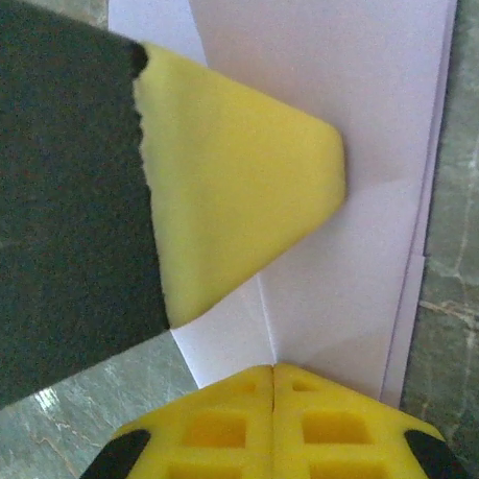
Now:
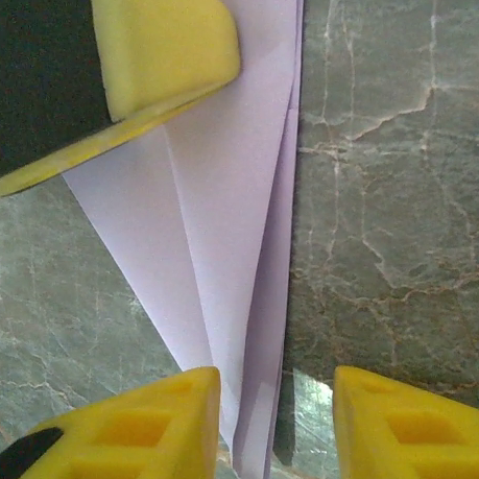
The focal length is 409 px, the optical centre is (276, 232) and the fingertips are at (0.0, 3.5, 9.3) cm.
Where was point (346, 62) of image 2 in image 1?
out of view
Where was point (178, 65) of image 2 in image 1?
[267, 226]
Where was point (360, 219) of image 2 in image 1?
out of view
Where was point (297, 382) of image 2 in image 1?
out of view
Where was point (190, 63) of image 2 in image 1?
[283, 217]
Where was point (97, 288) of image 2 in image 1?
[170, 380]
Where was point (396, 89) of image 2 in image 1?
out of view
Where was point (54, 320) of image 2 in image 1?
[127, 396]
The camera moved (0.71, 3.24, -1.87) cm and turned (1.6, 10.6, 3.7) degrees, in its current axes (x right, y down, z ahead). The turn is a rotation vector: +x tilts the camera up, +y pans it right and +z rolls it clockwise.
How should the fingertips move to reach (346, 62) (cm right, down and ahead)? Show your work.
In image 1: out of view, so can't triangulate
Estimated depth ≈ 8.7 cm
Right of the camera = (x - centre x) × depth / focal length = (346 - 276) × 8.7 / 409 = 1.5 cm
Down from the camera = (y - centre y) × depth / focal length = (62 - 232) × 8.7 / 409 = -3.6 cm
From the fingertips = (right, down, depth) - fingertips = (1.5, -3.6, 8.7) - (0.0, 3.5, 9.3) = (1.5, -7.1, -0.6) cm
Would closing now pinch that exact spot? no
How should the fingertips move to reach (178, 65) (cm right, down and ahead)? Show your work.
In image 1: (267, 226)
Lens distortion: small
With the camera's turn undone = (267, 226) rotated by (-1.6, -10.6, -3.7) degrees = (190, 241)
Parallax in y = 241 - 65 = 176 px
Pixels from centre = 241 - 232 = 9 px
Depth = (focal length × move down - pixels from centre × move ahead) / parallax = (409 × 3.24 - 9 × (-1.87)) / 176 = (1325.16 - (-16.83)) / 176 = 1341.99 / 176 = 7.6 cm
Right of the camera = (x - centre x) × depth / focal length = (178 - 276) × 7.6 / 409 = -1.8 cm
Down from the camera = (y - centre y) × depth / focal length = (65 - 232) × 7.6 / 409 = -3.1 cm
From the fingertips = (right, down, depth) - fingertips = (-1.8, -3.1, 7.6) - (0.0, 3.5, 9.3) = (-1.8, -6.6, -1.7) cm
Would closing now pinch that exact spot? no
